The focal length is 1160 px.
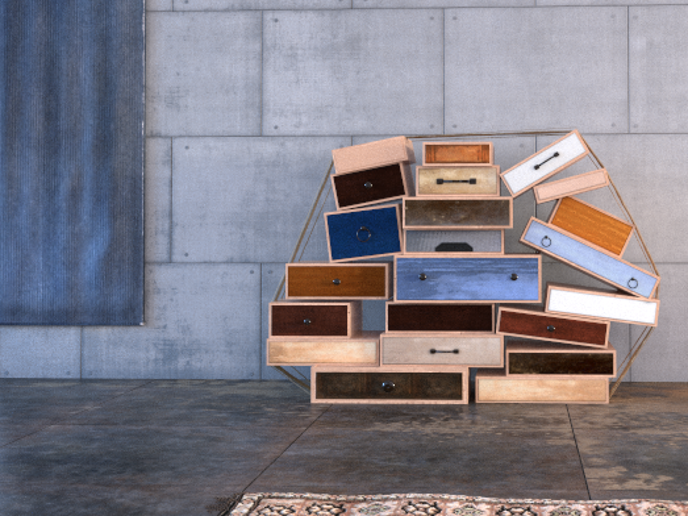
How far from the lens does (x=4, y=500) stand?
376cm

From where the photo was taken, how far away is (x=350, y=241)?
570cm

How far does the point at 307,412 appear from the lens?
17.5 ft

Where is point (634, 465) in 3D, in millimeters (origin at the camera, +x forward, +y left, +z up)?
(4076, -1025, -730)

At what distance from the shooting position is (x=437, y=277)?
5.58 m

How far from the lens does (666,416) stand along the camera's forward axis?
5.07 metres

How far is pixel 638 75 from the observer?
6.12 m

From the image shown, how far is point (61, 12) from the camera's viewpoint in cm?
656

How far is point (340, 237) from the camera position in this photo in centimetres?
571

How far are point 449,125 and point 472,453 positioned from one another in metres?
2.42

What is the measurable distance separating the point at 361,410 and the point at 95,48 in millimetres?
2612

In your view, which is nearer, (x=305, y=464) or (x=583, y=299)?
(x=305, y=464)

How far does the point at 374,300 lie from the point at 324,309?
70 centimetres

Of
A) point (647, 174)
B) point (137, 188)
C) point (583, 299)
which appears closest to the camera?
point (583, 299)

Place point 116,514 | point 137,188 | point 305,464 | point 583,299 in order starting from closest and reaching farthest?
point 116,514, point 305,464, point 583,299, point 137,188

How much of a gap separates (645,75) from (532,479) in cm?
299

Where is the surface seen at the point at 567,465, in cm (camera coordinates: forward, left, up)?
(410, -79, -73)

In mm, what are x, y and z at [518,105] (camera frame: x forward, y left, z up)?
(6227, -947, 823)

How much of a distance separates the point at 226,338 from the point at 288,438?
1.87m

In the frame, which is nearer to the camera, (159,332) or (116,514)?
(116,514)

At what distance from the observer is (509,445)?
4.48 meters

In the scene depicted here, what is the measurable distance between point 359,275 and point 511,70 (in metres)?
1.47

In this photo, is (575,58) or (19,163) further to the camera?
(19,163)
